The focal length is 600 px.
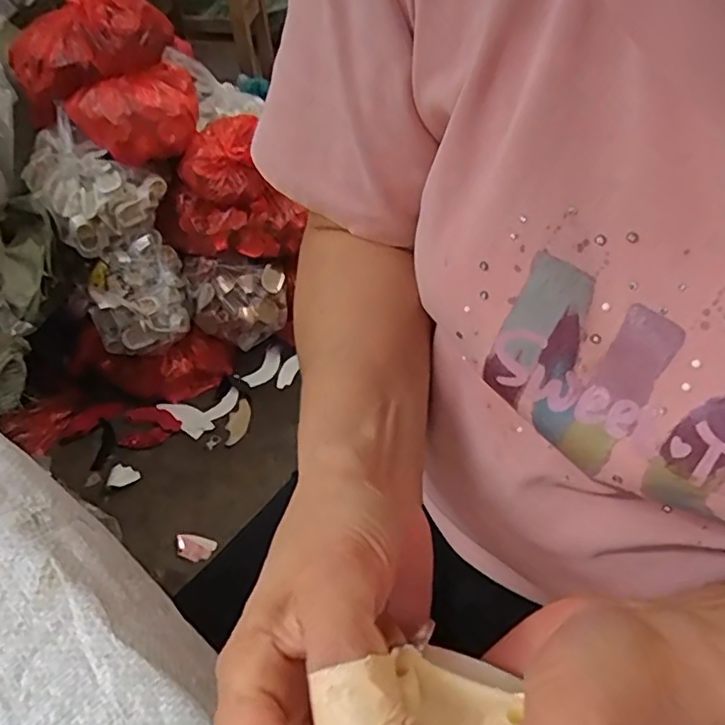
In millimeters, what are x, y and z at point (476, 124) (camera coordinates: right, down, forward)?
(41, -85, 212)

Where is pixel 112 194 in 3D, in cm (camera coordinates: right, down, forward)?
(-42.8, -28.8, 102.1)

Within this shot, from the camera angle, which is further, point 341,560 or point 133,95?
point 133,95

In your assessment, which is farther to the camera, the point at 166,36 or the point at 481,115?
the point at 166,36

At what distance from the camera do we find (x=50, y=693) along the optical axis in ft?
0.79

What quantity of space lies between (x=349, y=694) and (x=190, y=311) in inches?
43.16

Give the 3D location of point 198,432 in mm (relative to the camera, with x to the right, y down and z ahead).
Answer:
(-319, 136, 1156)

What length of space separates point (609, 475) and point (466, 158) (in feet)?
0.42

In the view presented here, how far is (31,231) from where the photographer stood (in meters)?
1.06

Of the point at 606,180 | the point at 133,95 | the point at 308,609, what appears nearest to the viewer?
the point at 308,609

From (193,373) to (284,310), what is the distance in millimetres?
220

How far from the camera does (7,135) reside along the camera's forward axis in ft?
3.35

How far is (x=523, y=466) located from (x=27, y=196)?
3.490ft

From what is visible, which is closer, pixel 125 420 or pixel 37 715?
pixel 37 715

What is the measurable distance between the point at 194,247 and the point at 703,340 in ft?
3.54

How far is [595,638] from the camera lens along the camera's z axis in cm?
16.0

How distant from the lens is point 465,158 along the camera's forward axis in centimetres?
22.0

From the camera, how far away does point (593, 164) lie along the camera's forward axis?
199mm

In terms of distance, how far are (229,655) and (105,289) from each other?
3.274 ft

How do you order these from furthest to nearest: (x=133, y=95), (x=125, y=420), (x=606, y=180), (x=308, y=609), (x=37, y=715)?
(x=125, y=420), (x=133, y=95), (x=37, y=715), (x=606, y=180), (x=308, y=609)

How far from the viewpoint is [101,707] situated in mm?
238

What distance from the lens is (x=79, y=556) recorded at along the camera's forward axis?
0.29 metres

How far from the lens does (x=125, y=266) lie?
3.510 feet
